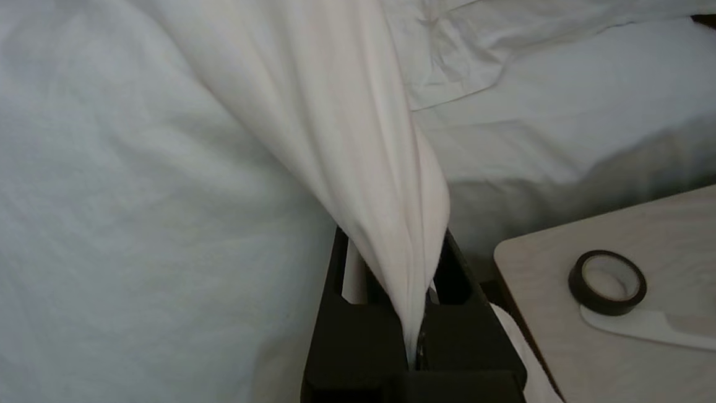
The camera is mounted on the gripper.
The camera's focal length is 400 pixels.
I'd like the distance from the camera to the light wood desk at pixel column 581, row 359.
Approx. 13.2 in.
I'd like the distance from the camera to the black tape roll at pixel column 608, row 281.
Approx. 14.2 in.
I'd like the distance from the camera to the spot at pixel column 461, row 142.
Approx. 16.4 in.
I'd like the distance from the camera to the spot at pixel column 686, row 220.
Approx. 15.5 in.
